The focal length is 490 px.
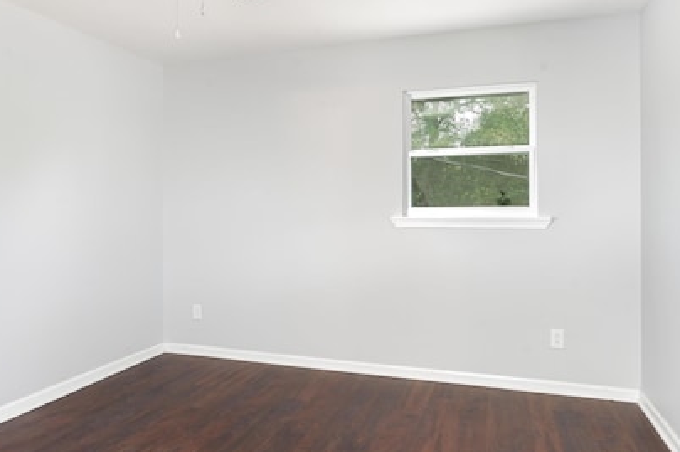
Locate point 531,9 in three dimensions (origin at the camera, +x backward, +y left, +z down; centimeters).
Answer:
(-308, -119, -136)

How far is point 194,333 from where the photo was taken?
13.9ft

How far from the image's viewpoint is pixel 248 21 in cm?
321

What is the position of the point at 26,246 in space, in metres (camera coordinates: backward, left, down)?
(-3.06, 1.99, 0.13)

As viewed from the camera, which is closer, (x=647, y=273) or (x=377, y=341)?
(x=647, y=273)

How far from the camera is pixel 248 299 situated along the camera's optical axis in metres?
4.06

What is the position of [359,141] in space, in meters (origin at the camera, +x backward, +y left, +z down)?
(-3.72, -0.14, -0.64)

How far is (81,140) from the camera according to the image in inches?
135

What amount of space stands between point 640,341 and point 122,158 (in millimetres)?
3901

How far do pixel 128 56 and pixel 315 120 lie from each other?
5.21 feet

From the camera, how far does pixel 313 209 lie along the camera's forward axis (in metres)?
3.85

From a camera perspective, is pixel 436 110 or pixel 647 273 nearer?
pixel 647 273

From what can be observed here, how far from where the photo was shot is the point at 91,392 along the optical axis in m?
3.36

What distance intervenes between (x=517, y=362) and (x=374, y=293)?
109cm

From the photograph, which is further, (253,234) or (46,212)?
(253,234)

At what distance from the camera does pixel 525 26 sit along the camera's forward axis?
3342mm

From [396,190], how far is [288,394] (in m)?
1.62

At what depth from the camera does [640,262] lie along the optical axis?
3.19 meters

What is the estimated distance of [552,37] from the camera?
3293 millimetres

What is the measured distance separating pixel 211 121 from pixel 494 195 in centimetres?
236

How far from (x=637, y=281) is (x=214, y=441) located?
9.04 ft
